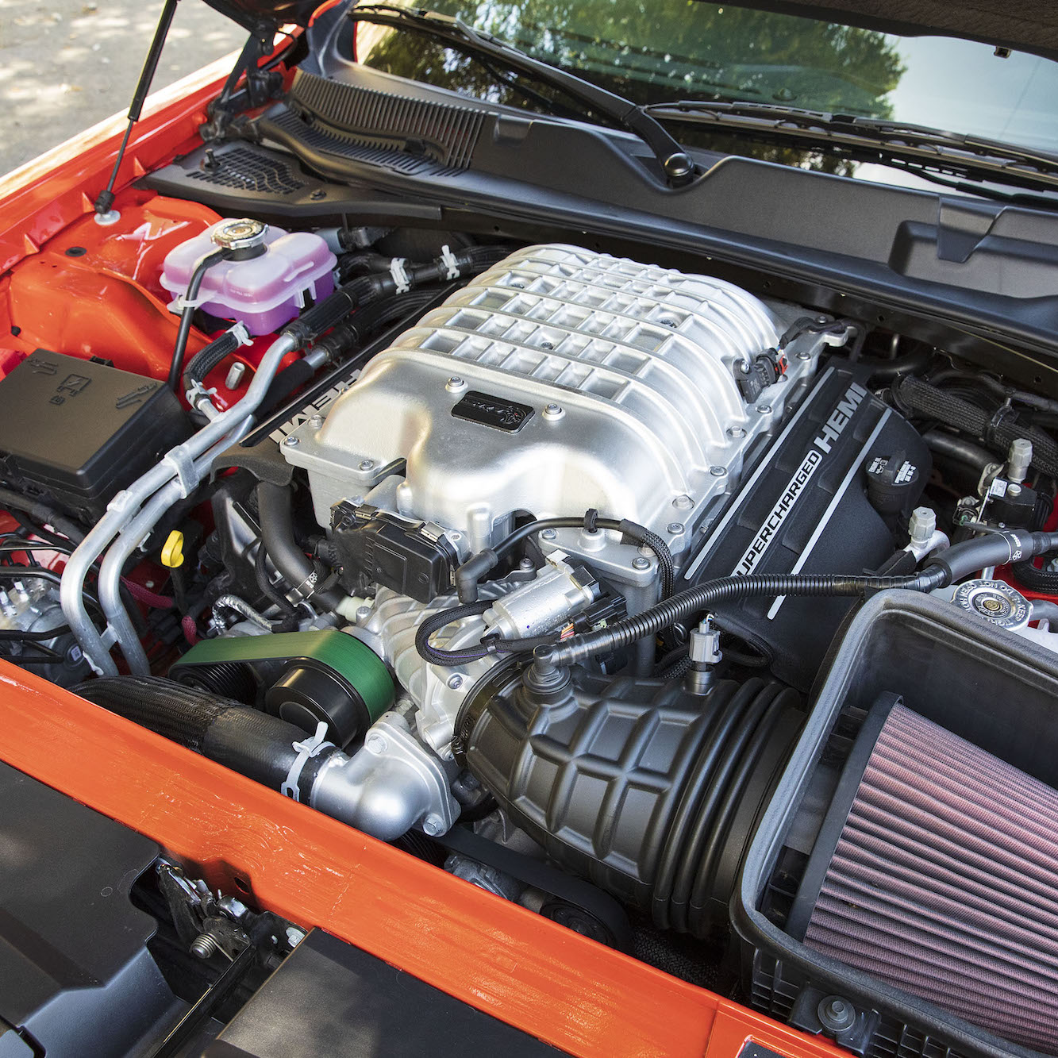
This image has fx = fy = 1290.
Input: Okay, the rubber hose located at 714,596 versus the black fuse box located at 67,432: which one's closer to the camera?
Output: The rubber hose.
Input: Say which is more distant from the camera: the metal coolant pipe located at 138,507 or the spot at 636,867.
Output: The metal coolant pipe located at 138,507.
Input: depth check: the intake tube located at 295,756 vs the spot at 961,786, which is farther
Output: The intake tube located at 295,756.
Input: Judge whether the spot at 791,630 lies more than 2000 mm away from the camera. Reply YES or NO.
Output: NO.
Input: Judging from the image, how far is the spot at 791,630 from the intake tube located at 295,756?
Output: Approx. 406 mm.
